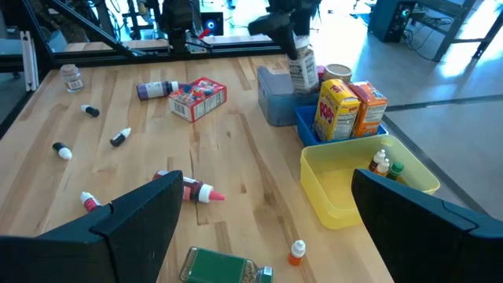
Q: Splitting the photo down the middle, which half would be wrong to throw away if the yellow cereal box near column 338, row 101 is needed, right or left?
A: right
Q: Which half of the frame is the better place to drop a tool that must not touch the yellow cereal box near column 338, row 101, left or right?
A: left
